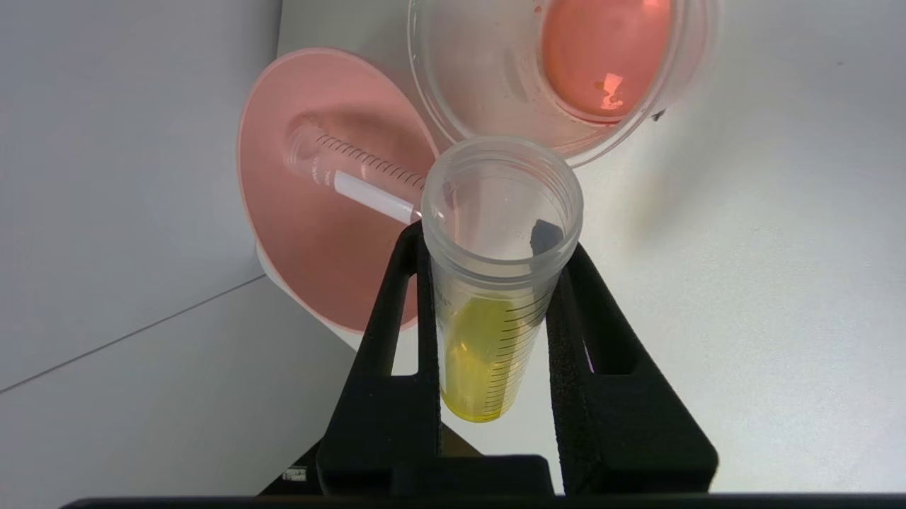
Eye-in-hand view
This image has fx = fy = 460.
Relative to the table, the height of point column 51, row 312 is one hundred sixty-one millimetres.
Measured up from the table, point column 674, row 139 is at zero millimetres.
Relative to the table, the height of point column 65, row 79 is one hundred thirty-three millimetres.
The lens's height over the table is two hundred thirty-nine millimetres.
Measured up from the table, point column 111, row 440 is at one hundred forty-five millimetres.
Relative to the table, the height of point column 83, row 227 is one hundred thirty-seven millimetres.
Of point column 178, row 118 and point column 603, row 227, point column 603, row 227 is lower.
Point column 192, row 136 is sixty-five millimetres above the table.
